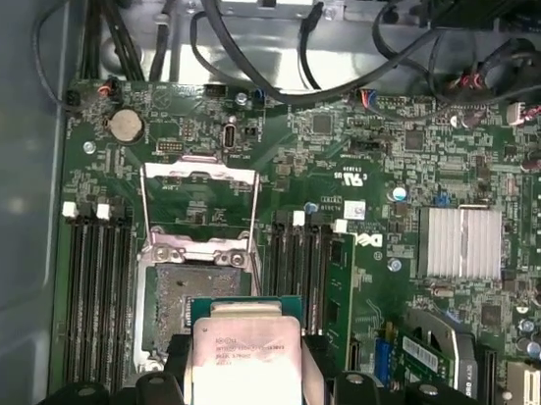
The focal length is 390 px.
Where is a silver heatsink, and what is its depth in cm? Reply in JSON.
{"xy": [460, 238], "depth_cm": 23.0}
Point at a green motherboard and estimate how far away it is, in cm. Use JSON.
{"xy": [351, 179], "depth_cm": 24.3}
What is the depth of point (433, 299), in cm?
23.9
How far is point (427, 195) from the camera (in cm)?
24.2
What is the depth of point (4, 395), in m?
0.20
